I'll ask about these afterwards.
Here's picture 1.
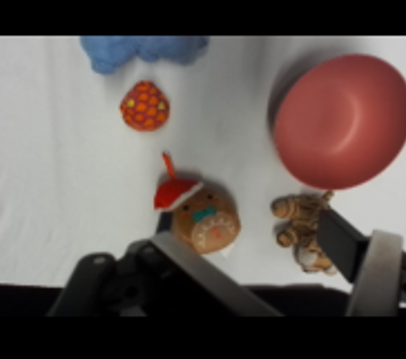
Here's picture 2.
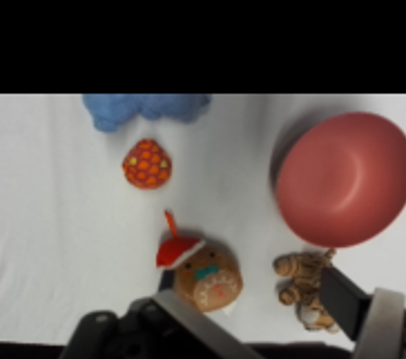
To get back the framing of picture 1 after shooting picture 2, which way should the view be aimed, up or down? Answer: Down.
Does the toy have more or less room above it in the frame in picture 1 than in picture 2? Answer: Less.
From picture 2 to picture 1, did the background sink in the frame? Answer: No.
